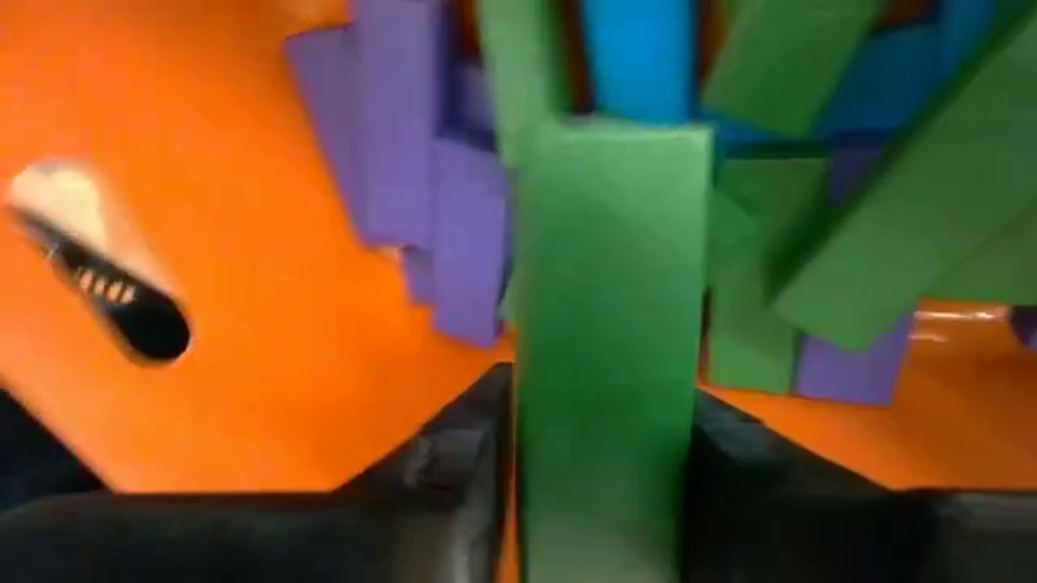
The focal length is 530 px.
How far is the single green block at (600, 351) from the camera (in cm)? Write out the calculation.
True span ~ 2.6 cm
Edges: (517, 347), (697, 356)
Span in pixels = sqrt((697 - 517)**2 + (356 - 347)**2) = 180 px
Distance = focal length * true span / span in pixels = 530 * 2.6 / 180 = 7.7 cm
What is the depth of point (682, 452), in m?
0.076
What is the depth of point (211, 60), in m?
0.152
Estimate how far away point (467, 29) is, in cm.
14.4
